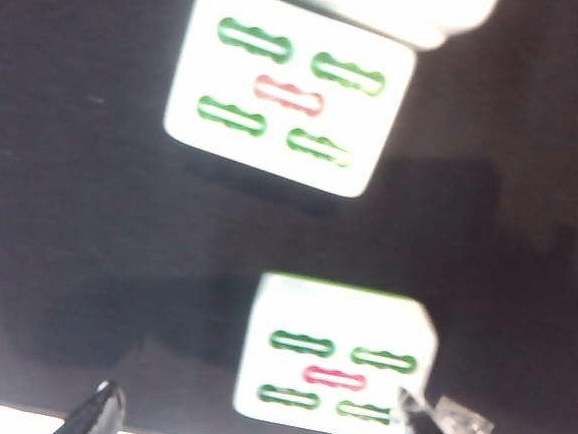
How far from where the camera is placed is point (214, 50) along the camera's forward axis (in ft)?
0.303

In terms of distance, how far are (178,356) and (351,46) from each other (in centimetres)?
10.0

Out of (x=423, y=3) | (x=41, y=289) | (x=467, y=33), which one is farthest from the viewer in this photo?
(x=41, y=289)

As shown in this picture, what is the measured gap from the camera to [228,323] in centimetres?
13.3

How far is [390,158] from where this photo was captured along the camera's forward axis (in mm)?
117

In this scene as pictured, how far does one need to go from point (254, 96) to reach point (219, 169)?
0.031 meters

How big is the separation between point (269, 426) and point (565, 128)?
11.9 centimetres

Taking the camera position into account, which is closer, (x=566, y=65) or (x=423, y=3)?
(x=423, y=3)

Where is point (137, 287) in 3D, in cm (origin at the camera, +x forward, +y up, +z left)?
(13.1, -2.0, 4.3)

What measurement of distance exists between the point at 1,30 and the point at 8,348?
0.296 feet

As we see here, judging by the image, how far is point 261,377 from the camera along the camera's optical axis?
11.3cm

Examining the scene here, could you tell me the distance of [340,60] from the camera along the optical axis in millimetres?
91

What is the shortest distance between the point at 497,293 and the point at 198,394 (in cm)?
9.3

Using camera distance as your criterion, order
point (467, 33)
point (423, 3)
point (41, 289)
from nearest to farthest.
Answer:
point (423, 3) < point (467, 33) < point (41, 289)

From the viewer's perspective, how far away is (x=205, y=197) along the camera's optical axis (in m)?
0.122

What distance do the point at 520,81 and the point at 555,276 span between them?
0.177 ft

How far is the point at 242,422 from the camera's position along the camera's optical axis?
14.3cm

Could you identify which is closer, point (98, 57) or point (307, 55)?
point (307, 55)

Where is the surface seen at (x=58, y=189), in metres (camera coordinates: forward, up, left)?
(0.124, 0.007, 0.062)

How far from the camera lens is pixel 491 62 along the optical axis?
109 millimetres

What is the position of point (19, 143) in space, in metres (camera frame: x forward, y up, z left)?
(0.121, 0.019, 0.070)

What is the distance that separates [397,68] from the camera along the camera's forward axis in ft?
0.296

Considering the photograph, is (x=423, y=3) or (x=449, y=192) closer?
(x=423, y=3)
